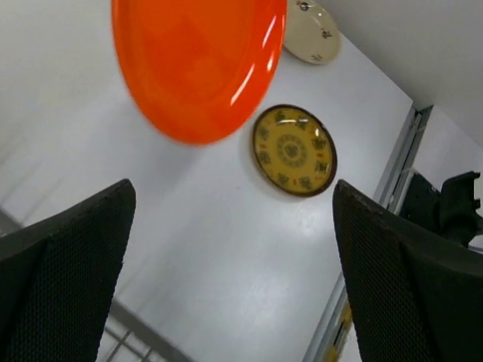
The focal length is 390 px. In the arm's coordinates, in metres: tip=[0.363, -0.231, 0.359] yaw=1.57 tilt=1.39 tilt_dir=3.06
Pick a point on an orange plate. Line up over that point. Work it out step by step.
Orange plate: pixel (199, 9)
Going straight down, the gripper lands at: (109, 291)
Offset right in the image ≈ -0.007 m (measured in the arm's xy plane; from this camera angle, the point appears right of the landing spot)
Offset up in the image ≈ 0.132 m
Image right, in the arm's axes = (cos(yaw), sin(yaw)) = (cos(1.57), sin(1.57)) = (0.001, 1.000)
Image up, in the arm's axes = (-sin(yaw), cos(yaw)) = (-1.000, 0.001)
Move = offset right × image right + offset up × image up = -0.007 × (0.001, 1.000) + 0.132 × (-1.000, 0.001) = (-0.132, -0.007) m
Goal = tip + move = (0.363, -0.231) + (-0.132, -0.007) = (0.231, -0.238) m
Length of the move = √((-0.132)² + (-0.007)²) = 0.132 m
Lined up to begin with (within 0.02 m)? 0.132 ≥ 0.02, so no
